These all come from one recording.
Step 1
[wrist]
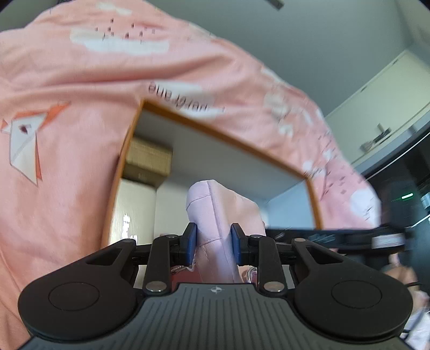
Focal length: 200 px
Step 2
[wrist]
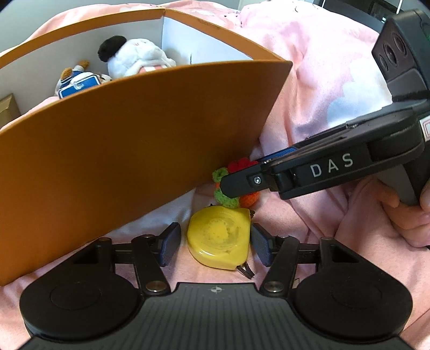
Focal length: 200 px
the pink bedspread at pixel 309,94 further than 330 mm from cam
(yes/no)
no
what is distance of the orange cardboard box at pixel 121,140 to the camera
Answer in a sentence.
Its depth is about 89 mm.
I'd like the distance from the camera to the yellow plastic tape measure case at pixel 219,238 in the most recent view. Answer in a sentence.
The camera is 141 mm from the yellow plastic tape measure case at pixel 219,238 in the most recent view.
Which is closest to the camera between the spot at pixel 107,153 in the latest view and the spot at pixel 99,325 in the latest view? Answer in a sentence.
It's the spot at pixel 99,325 in the latest view.
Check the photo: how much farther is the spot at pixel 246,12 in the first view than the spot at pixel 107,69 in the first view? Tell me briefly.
Roughly 1025 mm.
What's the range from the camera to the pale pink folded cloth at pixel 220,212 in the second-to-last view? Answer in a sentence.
It's about 144 mm away.
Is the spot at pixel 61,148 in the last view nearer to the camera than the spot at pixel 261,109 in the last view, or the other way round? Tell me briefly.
the spot at pixel 61,148 in the last view
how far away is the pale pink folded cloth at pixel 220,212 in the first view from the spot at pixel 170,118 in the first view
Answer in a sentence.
The distance is about 131 mm.
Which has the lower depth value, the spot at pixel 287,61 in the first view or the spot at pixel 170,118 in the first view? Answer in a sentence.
The spot at pixel 170,118 in the first view is nearer.
